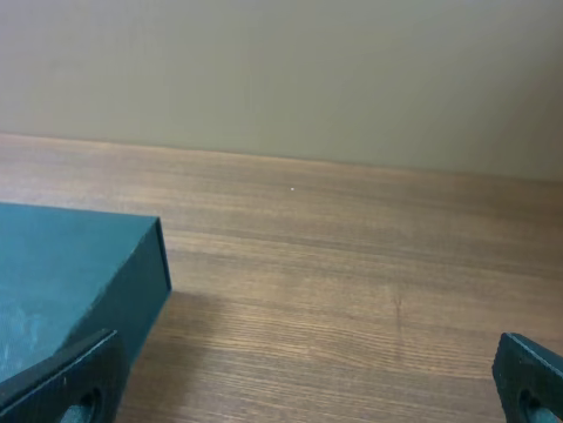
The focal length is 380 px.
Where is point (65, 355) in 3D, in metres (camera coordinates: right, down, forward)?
(-0.043, 0.029, 0.080)

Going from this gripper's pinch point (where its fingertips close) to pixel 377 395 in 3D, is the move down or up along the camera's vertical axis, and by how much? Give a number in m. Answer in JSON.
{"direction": "down", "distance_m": 0.100}

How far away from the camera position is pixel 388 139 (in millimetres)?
592

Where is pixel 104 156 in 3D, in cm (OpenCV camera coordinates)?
(-27.3, -8.5, 61.5)

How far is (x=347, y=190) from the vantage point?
539mm

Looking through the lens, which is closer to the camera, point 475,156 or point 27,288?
point 27,288

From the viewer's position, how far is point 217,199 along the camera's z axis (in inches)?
20.13

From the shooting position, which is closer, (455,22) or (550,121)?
(455,22)

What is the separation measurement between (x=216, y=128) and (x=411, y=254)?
37.5 cm

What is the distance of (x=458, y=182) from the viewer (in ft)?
1.869

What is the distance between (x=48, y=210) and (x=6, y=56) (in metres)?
0.445

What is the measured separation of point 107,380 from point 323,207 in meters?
0.422

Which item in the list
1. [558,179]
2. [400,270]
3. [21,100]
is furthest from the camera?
[21,100]

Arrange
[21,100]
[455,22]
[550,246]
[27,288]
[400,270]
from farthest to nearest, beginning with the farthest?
[21,100]
[455,22]
[550,246]
[400,270]
[27,288]

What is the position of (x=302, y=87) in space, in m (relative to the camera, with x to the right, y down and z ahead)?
(0.032, -0.186, 0.572)

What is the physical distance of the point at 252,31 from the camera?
1.776ft

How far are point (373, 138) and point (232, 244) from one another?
303 millimetres

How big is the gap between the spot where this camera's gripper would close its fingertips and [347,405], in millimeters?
204

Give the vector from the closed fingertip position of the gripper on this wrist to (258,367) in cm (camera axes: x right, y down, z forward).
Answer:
(-2.4, 8.5, 19.9)

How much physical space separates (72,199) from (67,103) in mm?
228

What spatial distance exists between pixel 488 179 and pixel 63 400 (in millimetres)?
634

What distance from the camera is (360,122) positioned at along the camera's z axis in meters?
0.584

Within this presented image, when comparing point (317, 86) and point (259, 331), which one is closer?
point (259, 331)

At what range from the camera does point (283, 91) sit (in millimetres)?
578

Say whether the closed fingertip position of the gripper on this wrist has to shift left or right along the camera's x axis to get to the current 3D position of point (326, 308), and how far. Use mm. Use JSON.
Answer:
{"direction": "right", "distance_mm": 34}

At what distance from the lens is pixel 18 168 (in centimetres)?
57.2

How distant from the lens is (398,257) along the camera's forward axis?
0.410m
